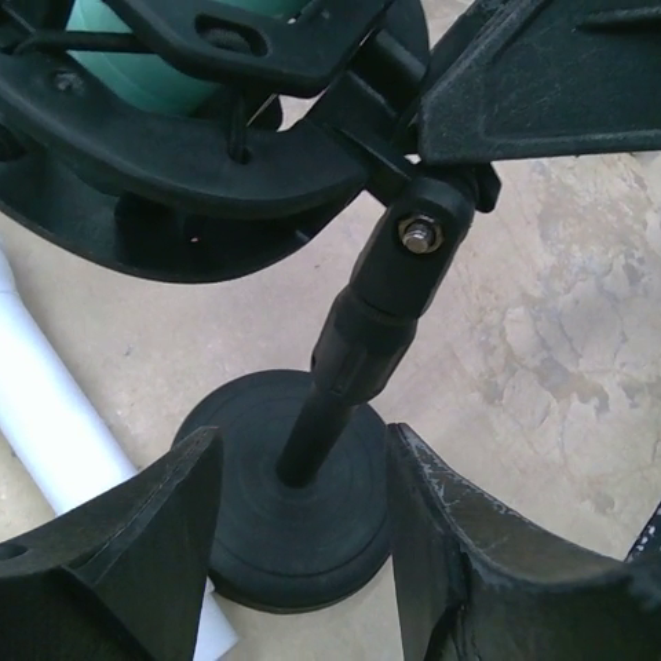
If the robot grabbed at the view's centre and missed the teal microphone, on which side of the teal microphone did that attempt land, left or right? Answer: right
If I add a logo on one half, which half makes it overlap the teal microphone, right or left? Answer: left
